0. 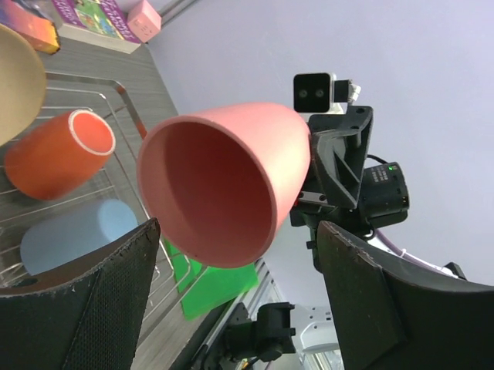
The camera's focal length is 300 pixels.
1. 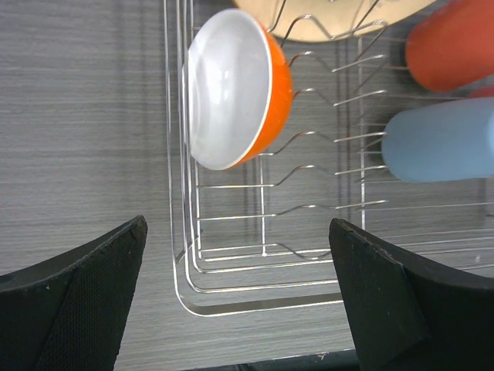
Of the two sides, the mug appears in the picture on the right.
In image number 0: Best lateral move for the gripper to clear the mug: right.
